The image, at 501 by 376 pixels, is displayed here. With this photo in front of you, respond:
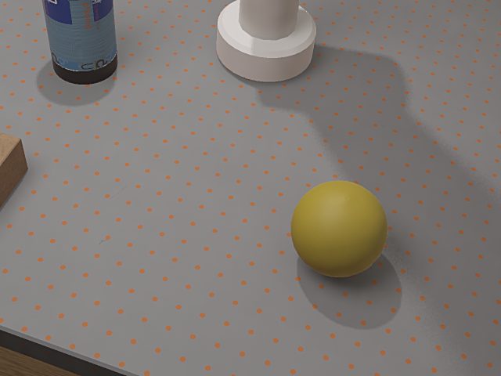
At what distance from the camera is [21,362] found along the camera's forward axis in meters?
1.257

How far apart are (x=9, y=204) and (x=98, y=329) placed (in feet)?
0.417

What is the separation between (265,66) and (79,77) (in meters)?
0.159

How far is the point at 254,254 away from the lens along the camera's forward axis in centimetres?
53.3

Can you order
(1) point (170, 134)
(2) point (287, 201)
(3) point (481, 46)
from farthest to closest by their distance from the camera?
(3) point (481, 46)
(1) point (170, 134)
(2) point (287, 201)

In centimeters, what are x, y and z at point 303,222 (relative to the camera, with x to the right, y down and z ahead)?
(3.5, 2.3, 49.2)

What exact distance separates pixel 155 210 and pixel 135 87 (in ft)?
0.447

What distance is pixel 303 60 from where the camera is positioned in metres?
0.649

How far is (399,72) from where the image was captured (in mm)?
676

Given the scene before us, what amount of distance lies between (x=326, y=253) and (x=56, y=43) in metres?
0.291

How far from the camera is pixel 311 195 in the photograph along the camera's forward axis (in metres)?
0.499

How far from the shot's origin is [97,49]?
612mm

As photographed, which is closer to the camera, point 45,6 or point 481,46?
point 45,6

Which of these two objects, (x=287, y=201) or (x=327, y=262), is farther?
(x=287, y=201)

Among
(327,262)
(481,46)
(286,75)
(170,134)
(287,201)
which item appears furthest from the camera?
(481,46)

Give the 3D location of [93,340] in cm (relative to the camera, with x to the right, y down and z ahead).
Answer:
(-10.2, 9.9, 48.0)

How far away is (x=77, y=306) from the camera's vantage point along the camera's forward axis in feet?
1.625

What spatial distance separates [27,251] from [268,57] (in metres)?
0.255

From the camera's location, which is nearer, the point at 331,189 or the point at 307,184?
the point at 331,189

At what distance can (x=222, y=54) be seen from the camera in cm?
65.3

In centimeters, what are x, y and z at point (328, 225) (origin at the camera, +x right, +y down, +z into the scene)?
(5.1, 2.4, 48.1)

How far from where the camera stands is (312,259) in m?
0.494

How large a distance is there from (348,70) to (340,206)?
22.5 cm
